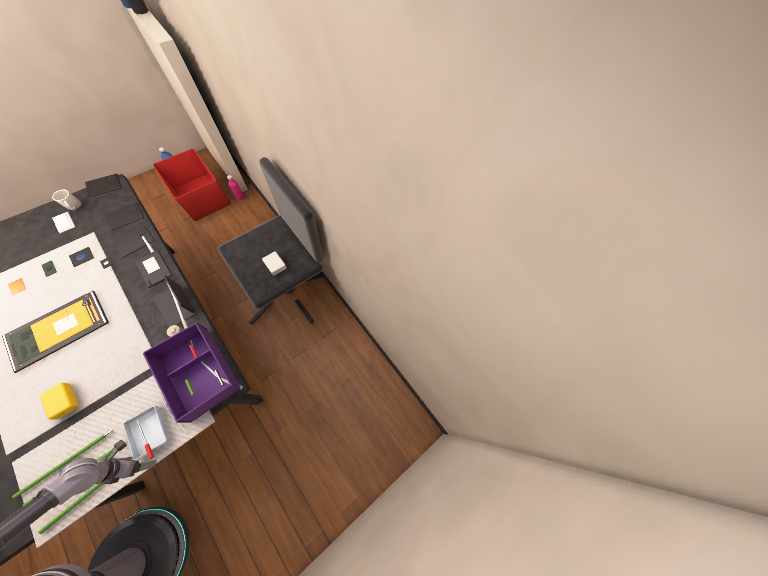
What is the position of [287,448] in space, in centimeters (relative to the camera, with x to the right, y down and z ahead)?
(-64.6, 107.5, 188.7)

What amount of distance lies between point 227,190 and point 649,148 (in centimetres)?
307.2

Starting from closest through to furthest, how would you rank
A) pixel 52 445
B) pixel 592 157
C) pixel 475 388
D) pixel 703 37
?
pixel 703 37 < pixel 592 157 < pixel 475 388 < pixel 52 445

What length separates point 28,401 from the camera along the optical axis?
49.38 inches

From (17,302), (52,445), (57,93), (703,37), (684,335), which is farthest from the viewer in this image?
(57,93)

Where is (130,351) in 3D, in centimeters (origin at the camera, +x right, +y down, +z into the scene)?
(-123.4, 30.9, 137.1)

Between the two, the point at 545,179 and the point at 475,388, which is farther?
the point at 475,388

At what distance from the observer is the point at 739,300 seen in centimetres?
30.8

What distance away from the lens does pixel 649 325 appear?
15.85 inches

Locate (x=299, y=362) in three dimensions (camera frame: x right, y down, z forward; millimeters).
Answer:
(-634, 559, 2113)

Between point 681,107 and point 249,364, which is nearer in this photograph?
point 681,107

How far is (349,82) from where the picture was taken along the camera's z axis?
0.645 metres

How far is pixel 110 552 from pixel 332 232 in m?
1.959

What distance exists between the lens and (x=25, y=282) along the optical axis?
1.462 meters

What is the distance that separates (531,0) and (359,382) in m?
2.080

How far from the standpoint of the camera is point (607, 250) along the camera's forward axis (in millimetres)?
391

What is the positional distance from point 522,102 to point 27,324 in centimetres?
220.4

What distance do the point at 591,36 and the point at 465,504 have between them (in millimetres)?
1282

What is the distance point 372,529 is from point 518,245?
5.363 feet

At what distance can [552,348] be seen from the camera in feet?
1.951

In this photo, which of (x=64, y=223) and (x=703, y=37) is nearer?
(x=703, y=37)

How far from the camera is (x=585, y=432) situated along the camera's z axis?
2.184 ft

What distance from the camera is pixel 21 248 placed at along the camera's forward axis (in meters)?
1.541
